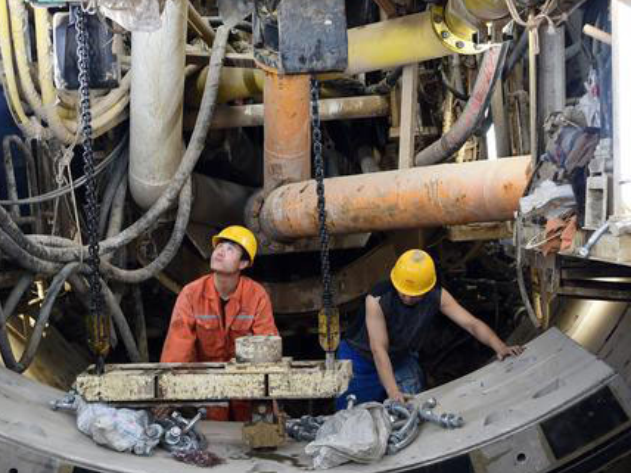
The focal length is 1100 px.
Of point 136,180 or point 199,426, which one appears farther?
point 136,180

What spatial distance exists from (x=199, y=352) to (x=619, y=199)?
9.15 feet

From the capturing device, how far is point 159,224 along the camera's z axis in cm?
749

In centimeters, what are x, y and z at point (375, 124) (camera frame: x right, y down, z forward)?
(49, -93, 910)

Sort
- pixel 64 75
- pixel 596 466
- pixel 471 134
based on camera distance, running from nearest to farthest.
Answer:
pixel 596 466, pixel 64 75, pixel 471 134

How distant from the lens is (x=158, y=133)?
697 cm

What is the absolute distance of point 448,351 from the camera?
9264 mm

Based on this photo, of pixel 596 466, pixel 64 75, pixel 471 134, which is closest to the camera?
pixel 596 466

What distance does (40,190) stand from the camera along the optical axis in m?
7.27

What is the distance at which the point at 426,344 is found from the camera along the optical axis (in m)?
9.05

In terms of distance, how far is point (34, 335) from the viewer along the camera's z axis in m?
6.11

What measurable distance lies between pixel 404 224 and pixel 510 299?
3661 millimetres

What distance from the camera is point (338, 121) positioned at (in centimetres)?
905

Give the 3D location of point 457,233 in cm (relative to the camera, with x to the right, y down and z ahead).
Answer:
(98, -2, 757)

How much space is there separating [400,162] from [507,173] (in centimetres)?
158

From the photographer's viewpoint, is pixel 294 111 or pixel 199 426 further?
pixel 294 111

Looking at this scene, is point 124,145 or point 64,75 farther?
point 124,145

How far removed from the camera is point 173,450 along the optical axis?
4948 mm

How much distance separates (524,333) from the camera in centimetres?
871

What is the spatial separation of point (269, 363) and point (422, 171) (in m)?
2.00

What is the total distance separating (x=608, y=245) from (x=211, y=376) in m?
1.73

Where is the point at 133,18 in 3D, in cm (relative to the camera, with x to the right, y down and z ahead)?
(-80, -96, 480)

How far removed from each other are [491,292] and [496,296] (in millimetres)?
282
